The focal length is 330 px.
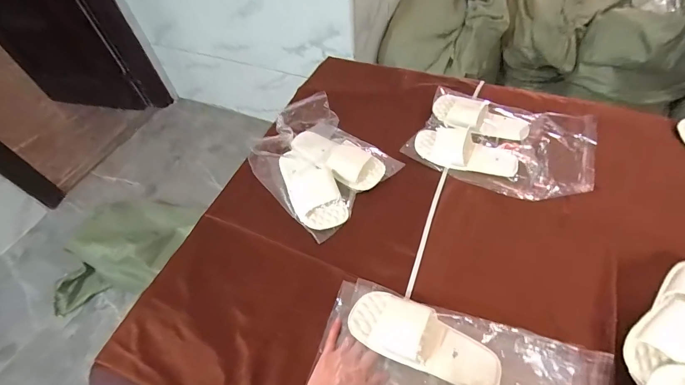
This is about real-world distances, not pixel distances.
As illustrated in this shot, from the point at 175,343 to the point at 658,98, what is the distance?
1.946 meters

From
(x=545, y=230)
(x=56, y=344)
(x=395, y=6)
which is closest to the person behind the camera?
(x=545, y=230)

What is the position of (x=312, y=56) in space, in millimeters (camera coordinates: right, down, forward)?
(-137, -617, 1504)

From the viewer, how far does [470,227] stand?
0.683 metres

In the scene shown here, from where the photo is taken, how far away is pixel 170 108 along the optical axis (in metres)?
2.096

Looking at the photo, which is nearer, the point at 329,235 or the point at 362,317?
the point at 362,317

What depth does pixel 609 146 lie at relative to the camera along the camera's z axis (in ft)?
2.779

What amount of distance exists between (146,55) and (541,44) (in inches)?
86.35

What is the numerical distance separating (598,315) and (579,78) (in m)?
1.393

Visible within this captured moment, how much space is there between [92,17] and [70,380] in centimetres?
167.6

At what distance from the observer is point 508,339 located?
0.518 meters

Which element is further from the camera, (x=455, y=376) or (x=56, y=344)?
(x=56, y=344)

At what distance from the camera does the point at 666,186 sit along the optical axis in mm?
759

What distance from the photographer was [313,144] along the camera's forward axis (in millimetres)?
757

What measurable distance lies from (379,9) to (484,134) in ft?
3.393

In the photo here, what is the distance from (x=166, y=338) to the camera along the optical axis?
55.4 cm

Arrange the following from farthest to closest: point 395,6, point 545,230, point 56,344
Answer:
point 395,6 → point 56,344 → point 545,230

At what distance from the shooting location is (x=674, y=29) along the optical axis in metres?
1.281

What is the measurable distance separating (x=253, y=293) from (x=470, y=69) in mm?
1482

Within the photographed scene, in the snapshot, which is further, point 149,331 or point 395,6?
point 395,6

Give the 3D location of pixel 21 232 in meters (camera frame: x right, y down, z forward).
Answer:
(-1.669, 0.209, 1.727)

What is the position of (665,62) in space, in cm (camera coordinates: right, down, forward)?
(130.5, -52.7, 134.2)

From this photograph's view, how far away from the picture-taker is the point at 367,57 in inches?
61.36
